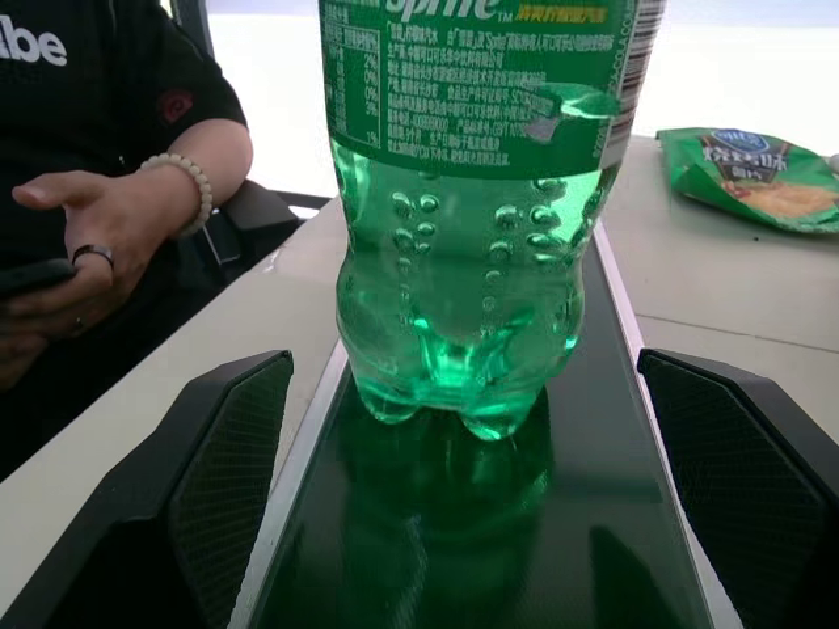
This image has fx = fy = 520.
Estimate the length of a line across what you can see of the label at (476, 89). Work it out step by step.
Physical span ≈ 5.3 cm
Endpoints: (325, 89), (640, 89)
Span in the image = 640 − 325 = 315 px
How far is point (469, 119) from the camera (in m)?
0.078
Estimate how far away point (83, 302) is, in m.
0.393
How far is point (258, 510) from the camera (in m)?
0.082
